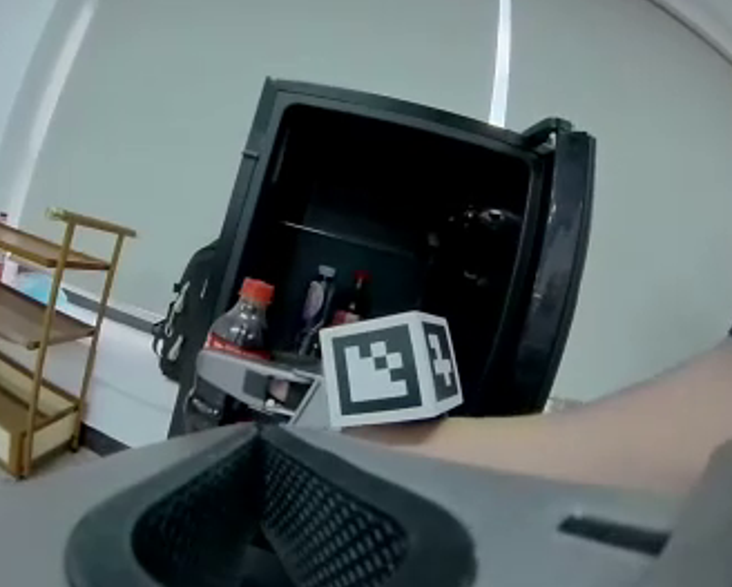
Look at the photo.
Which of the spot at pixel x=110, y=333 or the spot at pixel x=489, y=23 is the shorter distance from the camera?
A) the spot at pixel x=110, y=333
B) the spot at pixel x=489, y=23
A
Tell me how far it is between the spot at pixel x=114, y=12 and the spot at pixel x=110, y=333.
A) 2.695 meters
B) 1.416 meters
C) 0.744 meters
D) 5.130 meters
B
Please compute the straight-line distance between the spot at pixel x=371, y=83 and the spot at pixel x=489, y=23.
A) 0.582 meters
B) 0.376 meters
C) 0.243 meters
A
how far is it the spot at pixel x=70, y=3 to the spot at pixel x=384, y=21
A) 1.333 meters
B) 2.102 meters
A
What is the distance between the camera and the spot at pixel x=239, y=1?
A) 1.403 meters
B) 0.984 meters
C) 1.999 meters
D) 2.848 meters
B
